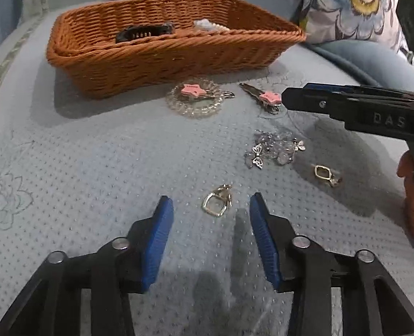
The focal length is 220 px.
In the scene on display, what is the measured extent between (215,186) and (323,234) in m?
0.082

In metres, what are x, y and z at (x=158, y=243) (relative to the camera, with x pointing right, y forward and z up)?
(-0.021, 0.093, -0.033)

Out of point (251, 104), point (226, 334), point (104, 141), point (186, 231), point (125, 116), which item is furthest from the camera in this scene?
point (251, 104)

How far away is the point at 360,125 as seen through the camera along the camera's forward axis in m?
0.107

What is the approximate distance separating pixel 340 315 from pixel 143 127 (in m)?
0.198

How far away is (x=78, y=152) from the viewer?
0.150 metres

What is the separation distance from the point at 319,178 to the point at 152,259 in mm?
138

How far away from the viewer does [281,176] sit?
15.9 cm

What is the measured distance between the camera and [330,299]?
50mm

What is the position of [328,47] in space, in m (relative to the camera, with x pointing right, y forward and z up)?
(0.272, 0.388, 0.261)

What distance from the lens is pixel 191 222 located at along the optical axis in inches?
5.13

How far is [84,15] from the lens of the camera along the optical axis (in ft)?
0.720

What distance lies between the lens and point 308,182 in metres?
0.159

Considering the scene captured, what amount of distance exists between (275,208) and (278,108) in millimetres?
114

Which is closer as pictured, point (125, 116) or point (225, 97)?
point (125, 116)

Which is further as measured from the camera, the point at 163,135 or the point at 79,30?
the point at 79,30

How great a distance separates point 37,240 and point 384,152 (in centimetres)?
32.9

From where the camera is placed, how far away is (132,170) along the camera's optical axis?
0.482ft

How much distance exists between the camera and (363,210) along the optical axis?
146mm

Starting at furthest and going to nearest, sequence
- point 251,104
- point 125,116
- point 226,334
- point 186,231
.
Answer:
point 251,104
point 125,116
point 186,231
point 226,334

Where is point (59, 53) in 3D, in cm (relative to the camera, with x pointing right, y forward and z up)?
(-11.5, 12.7, 8.5)

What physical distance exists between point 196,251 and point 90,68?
0.150 m

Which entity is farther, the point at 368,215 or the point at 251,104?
the point at 251,104
